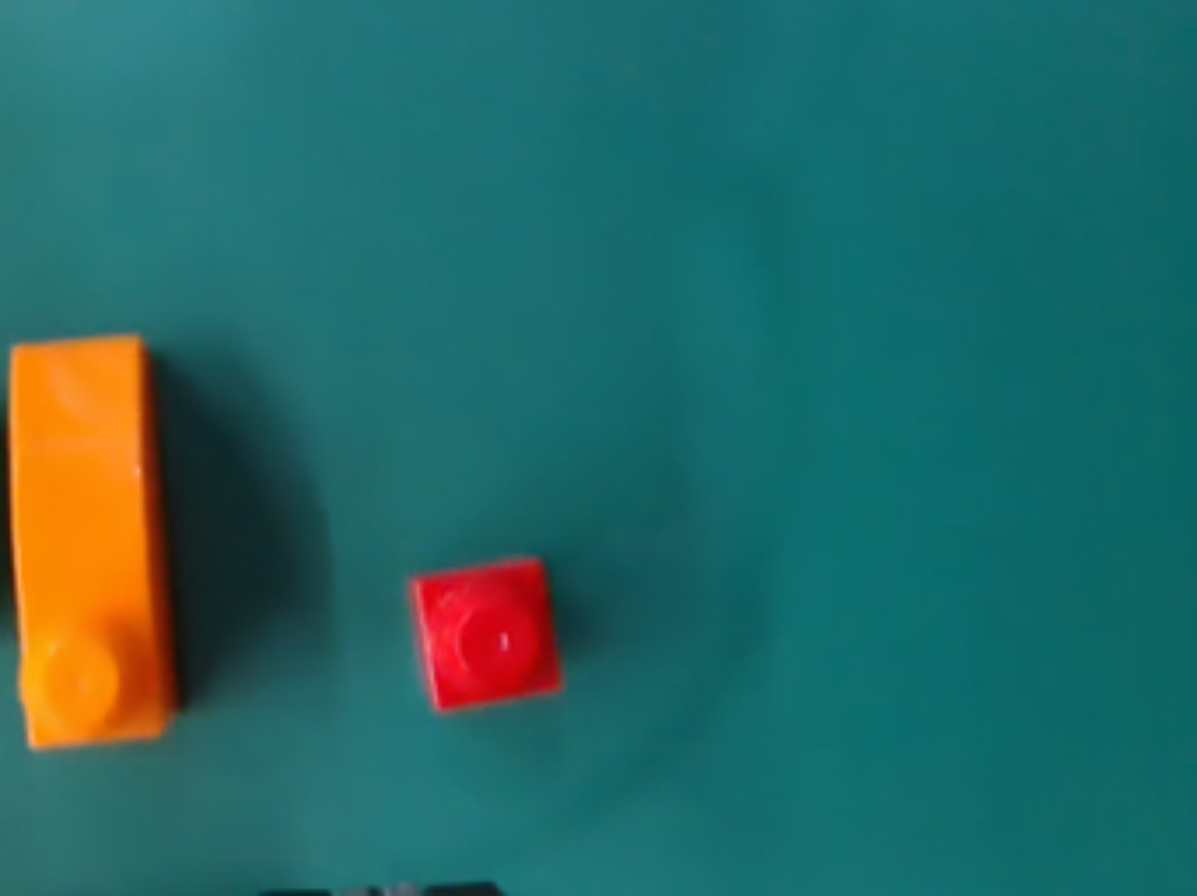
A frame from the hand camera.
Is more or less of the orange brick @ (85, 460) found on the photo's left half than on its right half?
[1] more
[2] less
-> 1
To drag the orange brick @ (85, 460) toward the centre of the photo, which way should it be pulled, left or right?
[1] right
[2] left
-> 1
